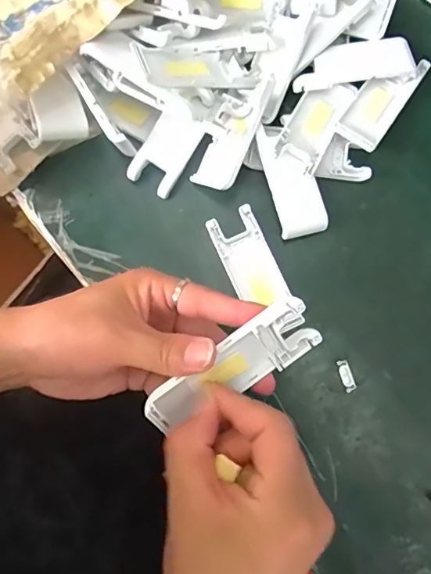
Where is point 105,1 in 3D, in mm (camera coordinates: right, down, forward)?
(-81, -211, 332)

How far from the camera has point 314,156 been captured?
0.36 metres

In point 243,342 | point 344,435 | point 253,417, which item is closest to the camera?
point 253,417

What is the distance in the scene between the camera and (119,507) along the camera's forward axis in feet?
1.23

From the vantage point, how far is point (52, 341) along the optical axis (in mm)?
269

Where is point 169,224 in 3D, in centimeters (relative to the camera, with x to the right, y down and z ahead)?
(-3.8, -5.3, 38.8)

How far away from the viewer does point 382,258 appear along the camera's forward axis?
1.212 feet

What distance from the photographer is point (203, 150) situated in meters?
0.39

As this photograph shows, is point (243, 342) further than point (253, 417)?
Yes

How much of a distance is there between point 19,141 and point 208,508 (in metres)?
0.32

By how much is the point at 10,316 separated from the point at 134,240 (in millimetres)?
129

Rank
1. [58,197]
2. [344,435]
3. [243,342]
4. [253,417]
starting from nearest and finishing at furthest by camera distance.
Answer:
[253,417] < [243,342] < [344,435] < [58,197]

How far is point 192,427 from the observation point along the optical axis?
248mm

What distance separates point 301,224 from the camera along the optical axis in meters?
0.36

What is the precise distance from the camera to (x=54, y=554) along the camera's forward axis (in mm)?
321

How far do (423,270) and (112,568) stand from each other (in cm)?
31.0

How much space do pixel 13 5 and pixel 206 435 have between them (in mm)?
374

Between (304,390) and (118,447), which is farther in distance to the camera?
(118,447)

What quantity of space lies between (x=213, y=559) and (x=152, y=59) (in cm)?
33.3

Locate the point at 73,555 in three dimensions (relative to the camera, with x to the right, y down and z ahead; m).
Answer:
(-0.092, 0.175, 0.327)

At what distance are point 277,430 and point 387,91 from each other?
29.8 centimetres

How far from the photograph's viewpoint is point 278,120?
1.244 feet

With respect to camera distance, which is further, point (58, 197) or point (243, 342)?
point (58, 197)
